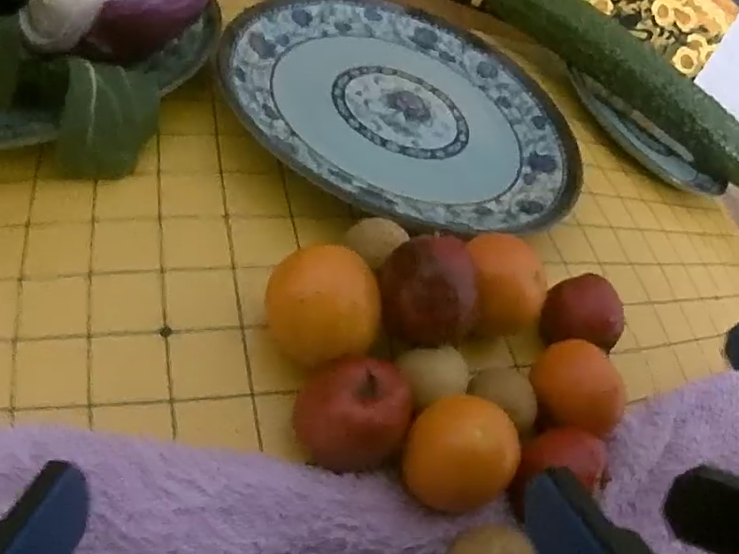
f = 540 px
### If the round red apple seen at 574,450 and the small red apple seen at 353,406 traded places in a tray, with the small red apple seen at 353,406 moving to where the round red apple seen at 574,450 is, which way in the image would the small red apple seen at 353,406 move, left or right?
Right

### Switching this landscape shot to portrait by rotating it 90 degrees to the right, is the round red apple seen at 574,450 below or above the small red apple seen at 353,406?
Below

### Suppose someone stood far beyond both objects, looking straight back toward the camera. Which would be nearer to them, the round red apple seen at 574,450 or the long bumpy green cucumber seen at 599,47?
The long bumpy green cucumber

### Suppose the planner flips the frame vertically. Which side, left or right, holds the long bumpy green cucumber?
Right

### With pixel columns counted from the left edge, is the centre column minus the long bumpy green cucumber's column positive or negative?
Negative

